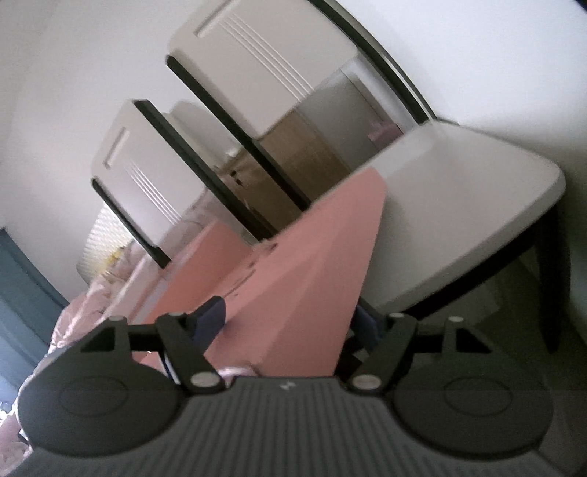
By how much does the camera's distance to the point at (358, 108) exceed its distance to the pale counter at pixel (458, 191)? Use centimetres. Number only.
102.1
For this image, determine the depth of the point at (396, 166). Use centimetres. Number only.
41.2
I'm wondering how far the pale counter at pixel (458, 191) is from the point at (108, 222). Use centimetres. Number only.
206.9
